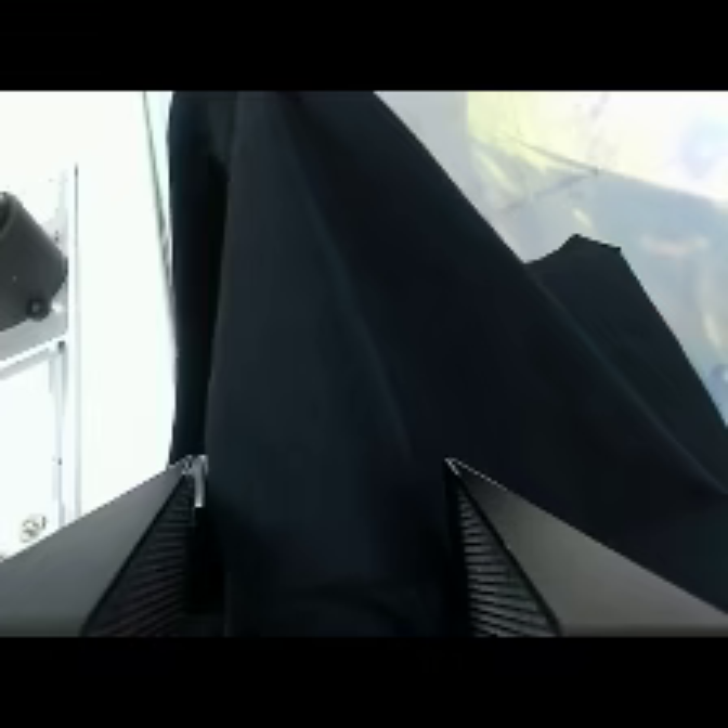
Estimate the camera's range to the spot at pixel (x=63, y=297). It's roughly 67.6cm from the lens.
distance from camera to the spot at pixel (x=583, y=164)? Looks like 55.5cm.
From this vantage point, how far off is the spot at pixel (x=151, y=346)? Roughly 59.7cm.
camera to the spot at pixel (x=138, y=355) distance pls It's about 59.6cm away.
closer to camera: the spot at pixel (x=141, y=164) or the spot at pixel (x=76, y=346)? The spot at pixel (x=76, y=346) is in front.
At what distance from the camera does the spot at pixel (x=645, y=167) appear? 52.9cm, roughly.
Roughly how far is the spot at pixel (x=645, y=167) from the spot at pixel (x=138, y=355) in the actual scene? Just about 40.2cm.
